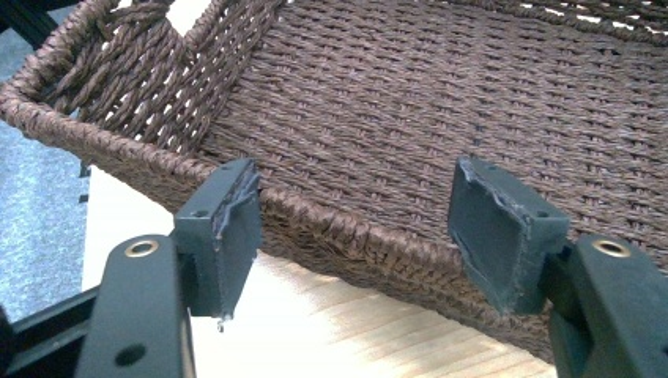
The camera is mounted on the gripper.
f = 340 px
Q1. What is the true 3D distance from the surface at x=304, y=289 to the woven basket near x=410, y=118?
A1. 0.141 meters

Q2. Report the depth value at the surface at x=437, y=296.
A2. 0.165 meters

Q3. Could you estimate how far the woven basket near x=410, y=118 is from the camera?
A3. 0.250 meters

Q4. What's the distance from my viewpoint to the surface at x=290, y=155?
A4. 0.247 meters

Q5. Which is farther out, the surface at x=612, y=81 or the surface at x=304, y=289?
A5. The surface at x=612, y=81

